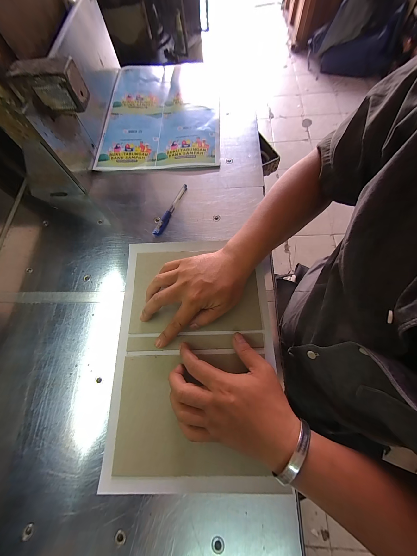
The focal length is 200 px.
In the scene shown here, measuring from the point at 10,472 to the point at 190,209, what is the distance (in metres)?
0.542

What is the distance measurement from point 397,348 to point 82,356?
1.468 ft

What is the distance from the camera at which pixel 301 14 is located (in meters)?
1.615

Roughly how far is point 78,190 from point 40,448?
1.669 ft

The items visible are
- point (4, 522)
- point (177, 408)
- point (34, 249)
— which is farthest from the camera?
point (34, 249)

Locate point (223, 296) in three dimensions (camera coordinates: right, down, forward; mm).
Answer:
(21, 26, 289)

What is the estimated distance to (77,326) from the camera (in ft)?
1.254

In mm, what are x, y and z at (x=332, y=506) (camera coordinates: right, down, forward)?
(124, 228, 202)

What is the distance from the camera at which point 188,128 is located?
538 millimetres

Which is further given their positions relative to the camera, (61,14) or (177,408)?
(61,14)

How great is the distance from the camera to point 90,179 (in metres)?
0.503

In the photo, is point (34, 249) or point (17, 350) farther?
point (34, 249)

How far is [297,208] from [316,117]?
5.833 ft

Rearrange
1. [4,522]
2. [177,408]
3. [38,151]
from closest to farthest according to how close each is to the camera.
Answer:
1. [177,408]
2. [4,522]
3. [38,151]

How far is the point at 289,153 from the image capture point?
1.419 metres

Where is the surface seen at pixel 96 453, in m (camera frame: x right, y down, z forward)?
(-0.172, 0.268, 0.309)

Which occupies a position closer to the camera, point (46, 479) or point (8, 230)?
point (46, 479)

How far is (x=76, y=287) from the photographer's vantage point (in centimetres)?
40.9

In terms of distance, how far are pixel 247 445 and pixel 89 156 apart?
2.145 ft

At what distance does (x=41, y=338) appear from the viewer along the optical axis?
0.376m

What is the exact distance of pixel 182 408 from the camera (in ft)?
0.817

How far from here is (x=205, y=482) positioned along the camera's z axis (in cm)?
25.2

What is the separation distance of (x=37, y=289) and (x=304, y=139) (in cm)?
184.8
